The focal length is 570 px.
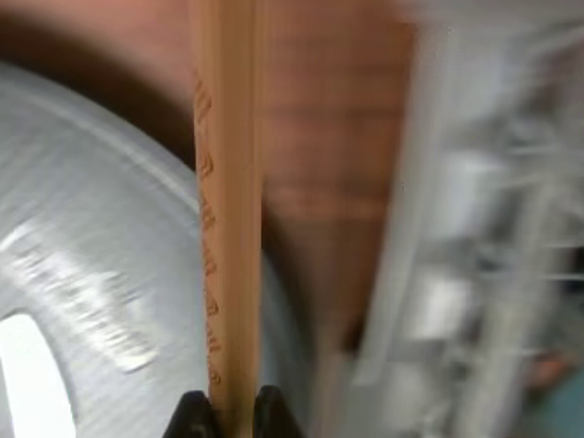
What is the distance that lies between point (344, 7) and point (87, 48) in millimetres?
97

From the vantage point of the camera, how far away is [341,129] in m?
0.236

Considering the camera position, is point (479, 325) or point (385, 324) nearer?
point (479, 325)

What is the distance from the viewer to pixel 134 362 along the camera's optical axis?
25.4 cm

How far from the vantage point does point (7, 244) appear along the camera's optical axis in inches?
8.81

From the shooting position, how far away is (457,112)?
187mm

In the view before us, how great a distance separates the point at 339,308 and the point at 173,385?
3.35 inches

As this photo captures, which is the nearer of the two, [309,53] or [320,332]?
[309,53]

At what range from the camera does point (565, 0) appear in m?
0.220

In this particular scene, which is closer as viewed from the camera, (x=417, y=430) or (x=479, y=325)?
(x=479, y=325)

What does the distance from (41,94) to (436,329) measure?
160 mm

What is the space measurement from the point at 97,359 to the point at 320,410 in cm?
10.8

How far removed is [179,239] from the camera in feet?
0.768

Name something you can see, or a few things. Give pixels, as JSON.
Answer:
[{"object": "stick", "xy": [226, 175]}]

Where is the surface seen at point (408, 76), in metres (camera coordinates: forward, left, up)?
(0.232, -0.045, 0.056)

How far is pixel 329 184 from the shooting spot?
24.4 cm

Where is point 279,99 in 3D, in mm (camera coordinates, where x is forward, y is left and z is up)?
(227, 5, 47)

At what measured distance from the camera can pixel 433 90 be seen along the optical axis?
19.6 cm
